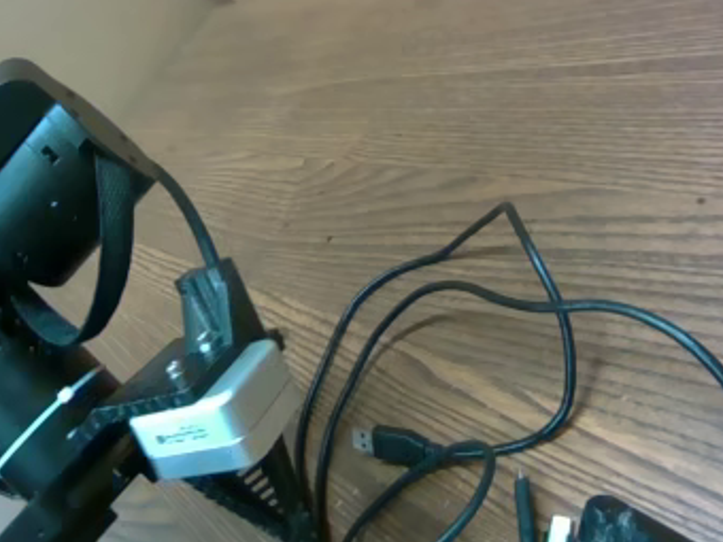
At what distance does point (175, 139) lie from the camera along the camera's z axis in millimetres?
797

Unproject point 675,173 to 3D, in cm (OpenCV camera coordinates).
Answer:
(15.4, -4.9, 36.8)

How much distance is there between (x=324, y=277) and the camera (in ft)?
1.581

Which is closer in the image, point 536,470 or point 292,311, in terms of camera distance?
point 536,470

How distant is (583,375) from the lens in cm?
33.1

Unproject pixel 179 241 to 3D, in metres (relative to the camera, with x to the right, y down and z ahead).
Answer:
(-0.173, -0.028, 0.639)

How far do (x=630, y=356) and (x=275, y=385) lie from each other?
0.177 m

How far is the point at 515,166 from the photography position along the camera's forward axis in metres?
0.438

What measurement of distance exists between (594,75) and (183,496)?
0.367m

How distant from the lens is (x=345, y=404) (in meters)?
0.401

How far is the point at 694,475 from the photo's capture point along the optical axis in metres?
0.281

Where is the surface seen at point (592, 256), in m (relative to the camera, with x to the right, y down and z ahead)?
(0.114, -0.007, 0.366)

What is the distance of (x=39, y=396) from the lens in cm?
23.0

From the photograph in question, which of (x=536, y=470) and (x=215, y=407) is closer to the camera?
(x=215, y=407)

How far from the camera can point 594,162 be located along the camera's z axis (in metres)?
0.403

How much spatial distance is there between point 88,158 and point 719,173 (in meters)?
0.292

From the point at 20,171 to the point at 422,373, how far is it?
23.8cm

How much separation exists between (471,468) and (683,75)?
0.800ft

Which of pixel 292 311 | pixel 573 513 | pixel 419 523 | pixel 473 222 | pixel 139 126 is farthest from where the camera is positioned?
pixel 139 126

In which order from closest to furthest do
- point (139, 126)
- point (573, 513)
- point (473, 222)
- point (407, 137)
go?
1. point (573, 513)
2. point (473, 222)
3. point (407, 137)
4. point (139, 126)

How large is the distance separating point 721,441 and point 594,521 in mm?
218

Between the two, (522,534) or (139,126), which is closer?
(522,534)

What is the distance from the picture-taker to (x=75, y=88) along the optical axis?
3.022ft
